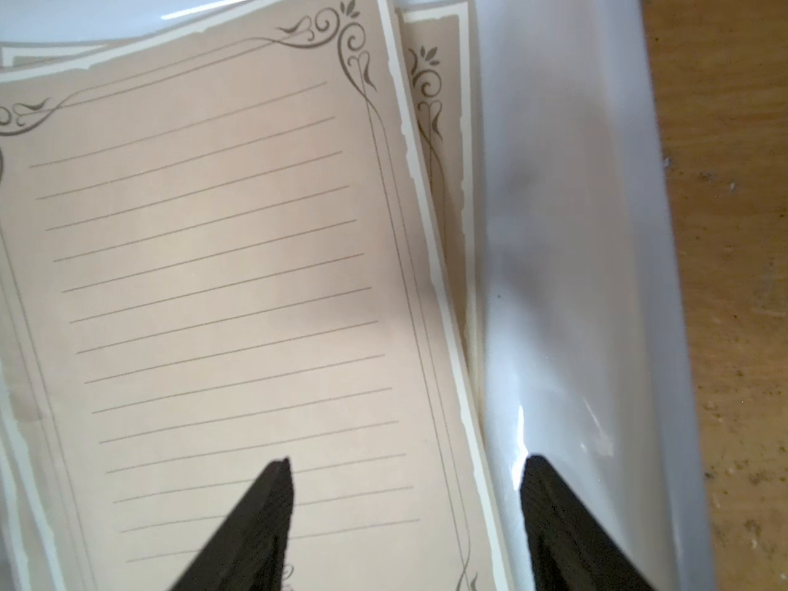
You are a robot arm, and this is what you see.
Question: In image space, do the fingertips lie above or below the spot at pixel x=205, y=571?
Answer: above

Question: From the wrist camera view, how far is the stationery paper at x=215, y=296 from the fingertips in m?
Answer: around 0.100 m

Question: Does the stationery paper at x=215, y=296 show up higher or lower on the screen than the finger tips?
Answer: higher

